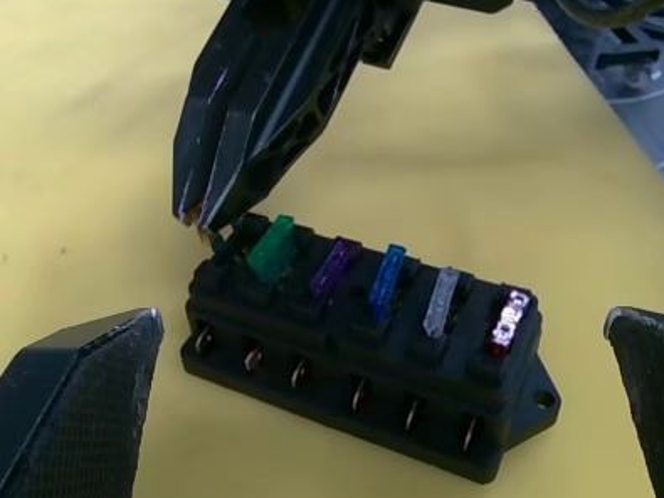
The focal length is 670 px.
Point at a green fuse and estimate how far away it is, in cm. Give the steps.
Position in the image: (273, 254)
Endpoints: (256, 277), (293, 227)
Apparent size = √((293 − 256)² + (277 − 227)²) = 62 px
Physical size ≈ 1.6 cm
Distance = focal length × physical size ÷ apparent size = 670 × 1.6 ÷ 62 = 17.3 cm
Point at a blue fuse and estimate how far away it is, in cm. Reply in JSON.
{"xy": [380, 300], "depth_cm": 16.1}
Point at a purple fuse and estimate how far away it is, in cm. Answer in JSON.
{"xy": [335, 266], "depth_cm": 17.0}
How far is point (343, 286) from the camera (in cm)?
17.1
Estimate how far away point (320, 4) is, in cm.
16.1
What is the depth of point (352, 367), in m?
0.163
